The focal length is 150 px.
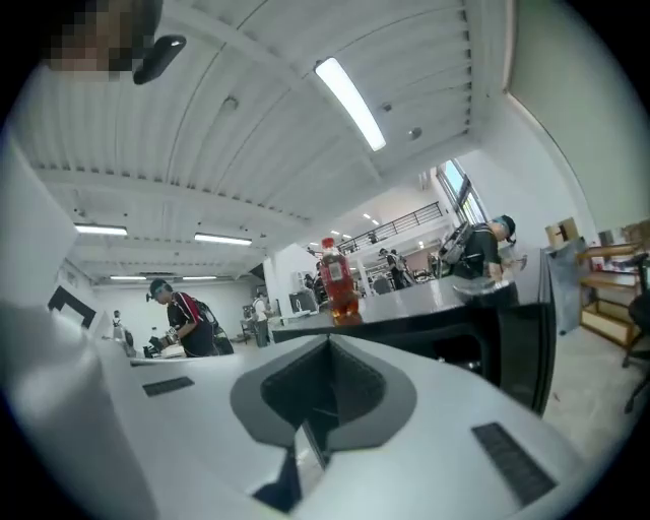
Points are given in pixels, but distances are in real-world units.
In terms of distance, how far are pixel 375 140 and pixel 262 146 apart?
1.319 meters

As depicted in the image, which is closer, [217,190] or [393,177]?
[217,190]

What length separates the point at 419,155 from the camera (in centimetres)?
212.9

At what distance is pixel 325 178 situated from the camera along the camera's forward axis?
2.384 metres

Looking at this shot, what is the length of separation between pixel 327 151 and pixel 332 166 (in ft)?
0.979

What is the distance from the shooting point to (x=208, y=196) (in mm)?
1864

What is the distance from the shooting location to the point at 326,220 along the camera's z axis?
3345 mm

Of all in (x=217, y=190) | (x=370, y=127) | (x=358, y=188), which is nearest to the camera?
(x=370, y=127)

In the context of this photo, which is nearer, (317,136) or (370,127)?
(370,127)

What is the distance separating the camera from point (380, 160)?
2.227m

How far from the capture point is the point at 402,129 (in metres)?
1.647

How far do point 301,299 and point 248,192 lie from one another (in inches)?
114.75

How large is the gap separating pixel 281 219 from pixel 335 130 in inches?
76.50

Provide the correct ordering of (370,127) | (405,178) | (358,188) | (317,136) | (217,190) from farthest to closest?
(358,188) > (405,178) > (217,190) > (317,136) > (370,127)

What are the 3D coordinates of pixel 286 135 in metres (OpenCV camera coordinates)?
(-0.477, -1.445, 1.474)

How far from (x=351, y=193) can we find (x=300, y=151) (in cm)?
143.8

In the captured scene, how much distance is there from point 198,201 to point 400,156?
128.47 inches

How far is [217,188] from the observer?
1.850m

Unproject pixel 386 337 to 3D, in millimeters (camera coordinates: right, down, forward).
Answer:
(77, 103, 183)

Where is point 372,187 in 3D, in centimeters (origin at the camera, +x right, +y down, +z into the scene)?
(83.5, -136.0, 268.1)

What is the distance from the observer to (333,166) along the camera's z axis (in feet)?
7.065

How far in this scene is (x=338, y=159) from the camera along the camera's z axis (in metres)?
2.060
